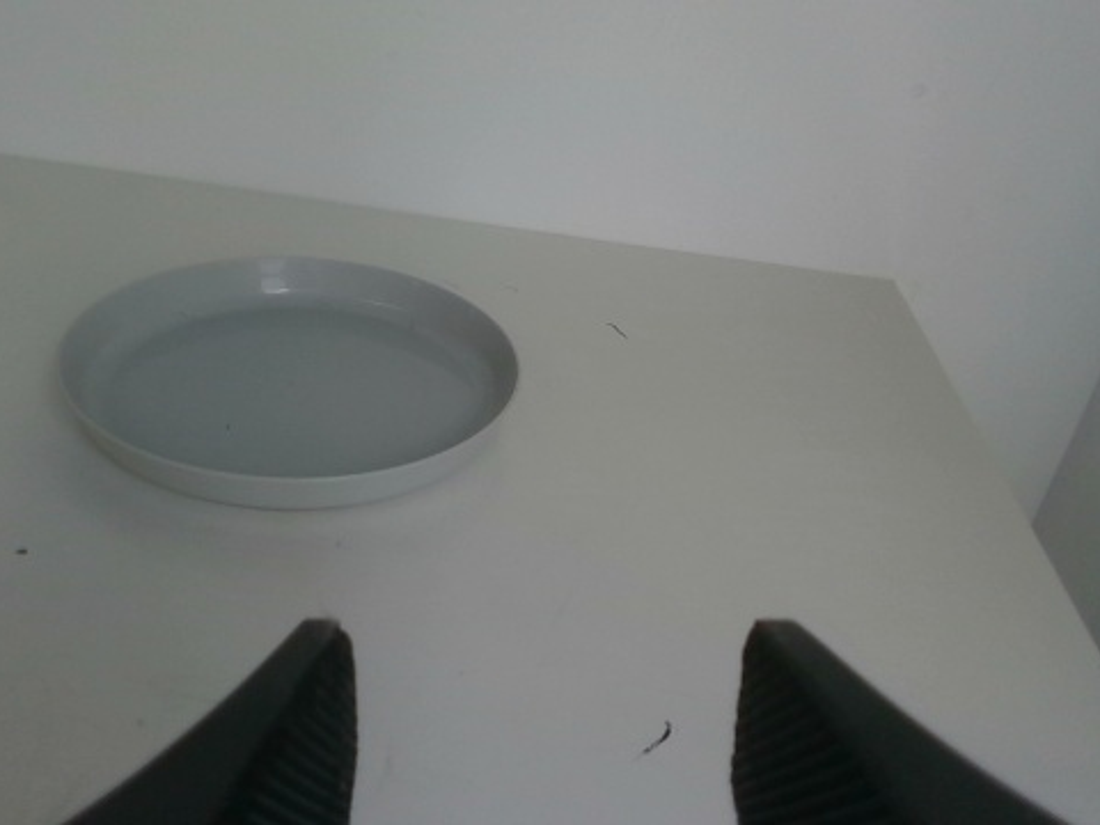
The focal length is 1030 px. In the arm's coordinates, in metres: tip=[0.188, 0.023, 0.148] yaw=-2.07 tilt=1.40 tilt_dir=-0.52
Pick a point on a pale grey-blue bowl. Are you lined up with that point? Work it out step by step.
Pale grey-blue bowl: pixel (287, 379)
Spot straight below the gripper: below the image
Error right in the image ≈ -0.085 m
Error up in the image ≈ 0.304 m
Image right, in the arm's axes = (cos(yaw), sin(yaw)) = (cos(-2.07), sin(-2.07)) = (-0.479, -0.878)
Image up, in the arm's axes = (-sin(yaw), cos(yaw)) = (0.878, -0.479)
Move = error right · image right + error up · image up = -0.085 · (-0.479, -0.878) + 0.304 · (0.878, -0.479) = (0.308, -0.071) m
Target = tip + move = (0.188, 0.023) + (0.308, -0.071) = (0.496, -0.048) m
Length of the move = √(0.308² + (-0.071)²) = 0.316 m
Lined up (within 0.02 m)? 0.316 ≥ 0.02, so no
